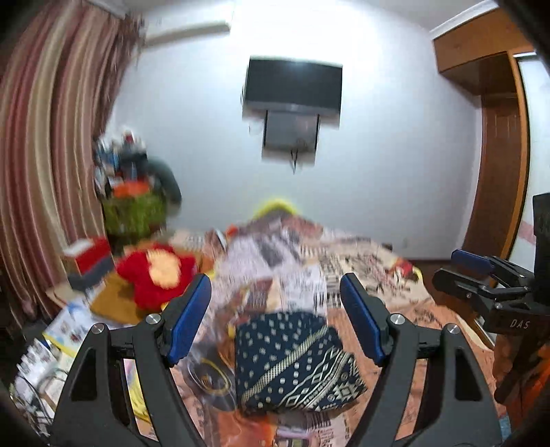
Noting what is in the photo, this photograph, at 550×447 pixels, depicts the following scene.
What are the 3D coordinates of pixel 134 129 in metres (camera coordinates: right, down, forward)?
(-1.318, -0.861, 1.510)

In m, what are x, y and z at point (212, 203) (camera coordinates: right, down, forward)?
(-0.535, -0.153, 1.737)

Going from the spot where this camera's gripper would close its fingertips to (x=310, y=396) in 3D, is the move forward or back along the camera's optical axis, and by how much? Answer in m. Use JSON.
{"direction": "forward", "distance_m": 0.098}

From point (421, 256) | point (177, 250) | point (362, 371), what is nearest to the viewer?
point (362, 371)

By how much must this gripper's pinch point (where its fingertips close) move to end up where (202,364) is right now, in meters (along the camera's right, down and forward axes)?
(-0.141, 0.243, 0.193)

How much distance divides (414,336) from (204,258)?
1025 millimetres

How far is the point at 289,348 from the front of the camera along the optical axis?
33.2cm

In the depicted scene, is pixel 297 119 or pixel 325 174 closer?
pixel 297 119

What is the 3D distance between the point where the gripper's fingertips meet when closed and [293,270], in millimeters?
622

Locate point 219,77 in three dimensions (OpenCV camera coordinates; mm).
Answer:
(-457, -1177, 1395)

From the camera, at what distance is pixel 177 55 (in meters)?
1.303

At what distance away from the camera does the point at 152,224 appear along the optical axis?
1.480 m

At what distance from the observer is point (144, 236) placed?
4.517ft

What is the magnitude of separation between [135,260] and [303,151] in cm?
139.3

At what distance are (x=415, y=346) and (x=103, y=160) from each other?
1.981 metres

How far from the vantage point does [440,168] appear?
1.557m

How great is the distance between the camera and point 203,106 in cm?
147.4

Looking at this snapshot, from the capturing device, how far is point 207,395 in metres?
0.283

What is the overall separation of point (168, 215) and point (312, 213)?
4.262ft

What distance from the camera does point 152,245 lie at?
67.3 cm

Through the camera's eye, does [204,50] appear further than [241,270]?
Yes

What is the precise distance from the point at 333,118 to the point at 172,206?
61.80 inches

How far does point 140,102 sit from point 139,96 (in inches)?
2.72

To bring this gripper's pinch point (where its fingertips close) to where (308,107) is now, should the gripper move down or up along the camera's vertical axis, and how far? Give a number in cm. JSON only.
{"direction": "up", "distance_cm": 89.0}

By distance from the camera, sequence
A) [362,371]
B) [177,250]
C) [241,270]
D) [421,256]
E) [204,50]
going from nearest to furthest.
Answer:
[362,371] < [241,270] < [177,250] < [204,50] < [421,256]

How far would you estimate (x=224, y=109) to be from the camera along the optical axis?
148.9cm

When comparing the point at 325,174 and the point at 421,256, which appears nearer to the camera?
the point at 325,174
